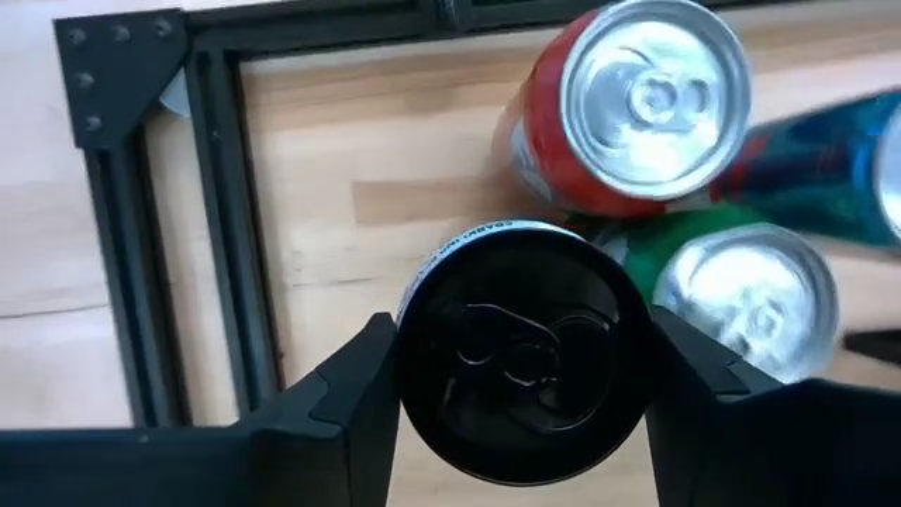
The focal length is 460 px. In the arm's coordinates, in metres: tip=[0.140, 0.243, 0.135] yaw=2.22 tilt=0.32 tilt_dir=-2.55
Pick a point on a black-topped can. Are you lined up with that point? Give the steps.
Black-topped can: at (524, 362)
Spot straight below the gripper: (495, 336)
Offset right in the image ≈ 0.005 m
Offset up in the image ≈ -0.002 m
Image right, in the arm's axes = (cos(yaw), sin(yaw)) = (cos(2.22), sin(2.22)) = (-0.605, 0.797)
Image up, in the arm's axes = (-sin(yaw), cos(yaw)) = (-0.797, -0.605)
Move = offset right × image right + offset up × image up = 0.005 × (-0.605, 0.797) + (-0.002) × (-0.797, -0.605) = (-0.001, 0.005) m
New position = tip + move = (0.140, 0.243) + (-0.001, 0.005) = (0.139, 0.248) m
Distance to move = √((-0.001)² + 0.005²) = 0.005 m
Lined up (within 0.02 m)? 0.005 < 0.02, so yes
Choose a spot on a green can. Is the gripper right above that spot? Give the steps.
Green can: at (734, 306)
Spot straight below the gripper: (495, 336)
Offset right in the image ≈ 0.076 m
Offset up in the image ≈ 0.004 m
Image right, in the arm's axes = (cos(yaw), sin(yaw)) = (cos(2.22), sin(2.22)) = (-0.605, 0.797)
Image up, in the arm's axes = (-sin(yaw), cos(yaw)) = (-0.797, -0.605)
Move = offset right × image right + offset up × image up = 0.076 × (-0.605, 0.797) + 0.004 × (-0.797, -0.605) = (-0.049, 0.058) m
New position = tip + move = (0.140, 0.243) + (-0.049, 0.058) = (0.091, 0.301) m
Distance to move = √((-0.049)² + 0.058²) = 0.076 m
Lined up (within 0.02 m)? 0.076 ≥ 0.02, so no
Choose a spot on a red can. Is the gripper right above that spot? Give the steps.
Red can: at (629, 104)
Spot straight below the gripper: (495, 336)
Offset right in the image ≈ 0.044 m
Offset up in the image ≈ 0.065 m
Image right, in the arm's axes = (cos(yaw), sin(yaw)) = (cos(2.22), sin(2.22)) = (-0.605, 0.797)
Image up, in the arm's axes = (-sin(yaw), cos(yaw)) = (-0.797, -0.605)
Move = offset right × image right + offset up × image up = 0.044 × (-0.605, 0.797) + 0.065 × (-0.797, -0.605) = (-0.078, -0.004) m
New position = tip + move = (0.140, 0.243) + (-0.078, -0.004) = (0.062, 0.239) m
Distance to move = √((-0.078)² + (-0.004)²) = 0.078 m
Lined up (within 0.02 m)? 0.078 ≥ 0.02, so no
